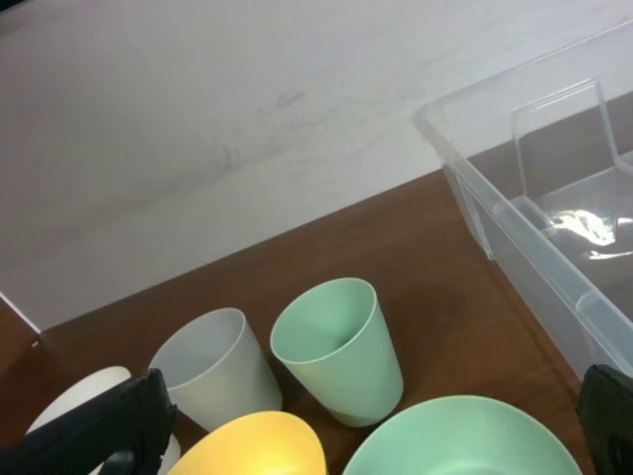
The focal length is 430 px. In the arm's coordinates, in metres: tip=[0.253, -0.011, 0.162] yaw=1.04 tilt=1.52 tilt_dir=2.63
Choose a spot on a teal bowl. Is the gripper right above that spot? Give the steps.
Teal bowl: at (462, 434)
Where the gripper would land: below the image
Offset right in the image ~ -0.004 m
Offset up in the image ~ 0.090 m
Image right, in the arm's axes = (cos(yaw), sin(yaw)) = (cos(1.04), sin(1.04)) = (0.506, 0.862)
Image up, in the arm's axes = (-sin(yaw), cos(yaw)) = (-0.862, 0.506)
Move = offset right * image right + offset up * image up = -0.004 * (0.506, 0.862) + 0.090 * (-0.862, 0.506) = (-0.080, 0.042) m
Goal = tip + move = (0.253, -0.011) + (-0.080, 0.042) = (0.173, 0.031) m
Length of the move = sqrt((-0.080)**2 + 0.042**2) = 0.090 m
Lined up (within 0.02 m)? 0.090 >= 0.02, so no
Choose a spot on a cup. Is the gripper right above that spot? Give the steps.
Cup: at (330, 337)
Where the gripper would land: below the image
Offset right in the image ~ -0.088 m
Offset up in the image ~ 0.183 m
Image right, in the arm's axes = (cos(yaw), sin(yaw)) = (cos(1.04), sin(1.04)) = (0.506, 0.862)
Image up, in the arm's axes = (-sin(yaw), cos(yaw)) = (-0.862, 0.506)
Move = offset right * image right + offset up * image up = -0.088 * (0.506, 0.862) + 0.183 * (-0.862, 0.506) = (-0.202, 0.017) m
Goal = tip + move = (0.253, -0.011) + (-0.202, 0.017) = (0.051, 0.006) m
Length of the move = sqrt((-0.202)**2 + 0.017**2) = 0.203 m
Lined up (within 0.02 m)? 0.203 >= 0.02, so no
